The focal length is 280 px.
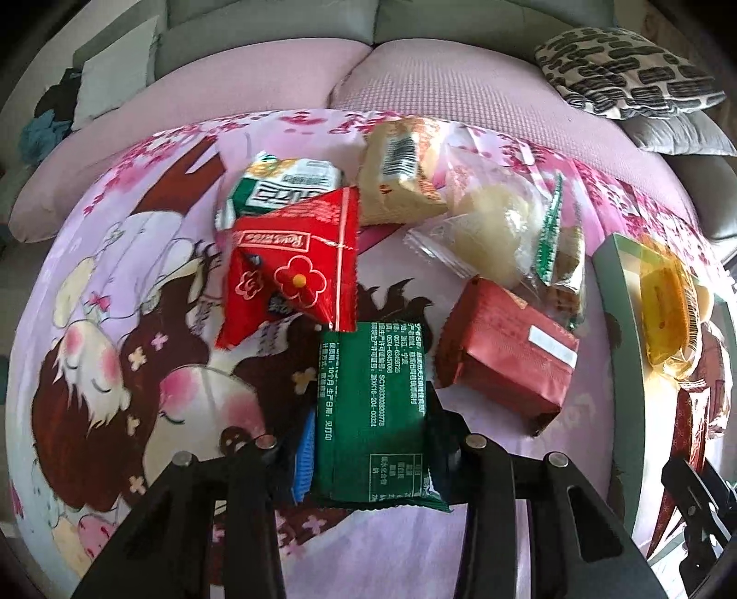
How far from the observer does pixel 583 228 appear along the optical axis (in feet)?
0.570

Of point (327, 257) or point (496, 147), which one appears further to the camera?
point (496, 147)

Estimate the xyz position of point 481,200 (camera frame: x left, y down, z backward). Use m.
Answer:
(-0.058, -0.059, -0.126)

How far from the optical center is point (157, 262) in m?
0.148

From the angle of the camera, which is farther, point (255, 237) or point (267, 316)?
point (267, 316)

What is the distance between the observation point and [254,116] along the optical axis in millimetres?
235

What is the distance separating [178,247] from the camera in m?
0.153

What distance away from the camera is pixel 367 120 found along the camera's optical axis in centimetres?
22.3

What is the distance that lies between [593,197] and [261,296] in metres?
0.299

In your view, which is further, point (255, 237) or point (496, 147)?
point (496, 147)

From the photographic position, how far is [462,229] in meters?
0.125

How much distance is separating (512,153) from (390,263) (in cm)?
18.7

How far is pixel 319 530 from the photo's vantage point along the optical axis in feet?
0.336

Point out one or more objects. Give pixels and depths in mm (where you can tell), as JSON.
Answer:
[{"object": "green packet", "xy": [376, 410], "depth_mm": 96}, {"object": "tray", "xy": [617, 323]}]

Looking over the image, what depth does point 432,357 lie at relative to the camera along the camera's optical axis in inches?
5.29

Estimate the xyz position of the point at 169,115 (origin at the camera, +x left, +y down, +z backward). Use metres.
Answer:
(0.327, -0.332, -0.290)

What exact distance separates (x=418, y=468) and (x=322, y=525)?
0.060 meters

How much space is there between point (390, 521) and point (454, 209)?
0.154 metres
